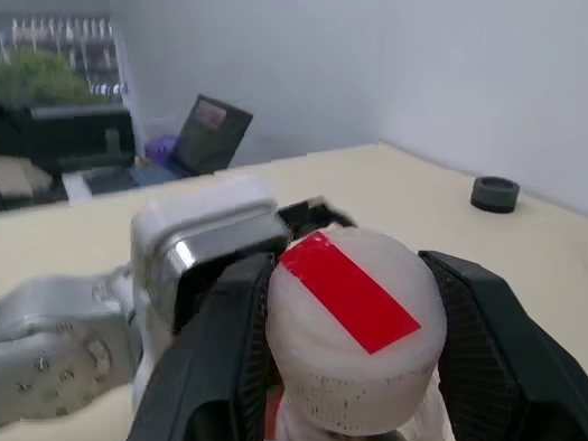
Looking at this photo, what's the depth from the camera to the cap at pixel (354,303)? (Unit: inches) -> 3.1in
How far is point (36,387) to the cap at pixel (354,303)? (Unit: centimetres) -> 17.4cm
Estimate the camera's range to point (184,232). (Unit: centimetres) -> 12.8cm
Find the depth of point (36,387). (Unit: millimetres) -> 190mm
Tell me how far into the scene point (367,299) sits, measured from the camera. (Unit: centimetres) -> 7.9cm
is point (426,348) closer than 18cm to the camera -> yes
